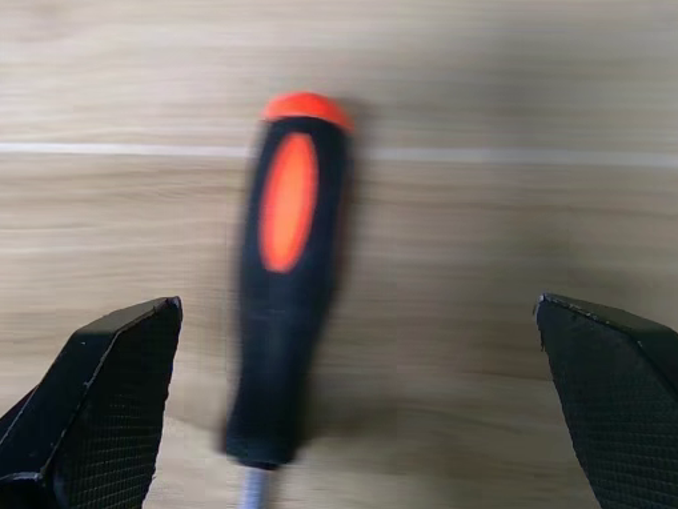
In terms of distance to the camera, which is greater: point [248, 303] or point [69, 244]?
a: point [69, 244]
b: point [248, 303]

a

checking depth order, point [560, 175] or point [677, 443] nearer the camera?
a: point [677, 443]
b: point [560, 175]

a

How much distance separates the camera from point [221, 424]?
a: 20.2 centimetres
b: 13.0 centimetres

b

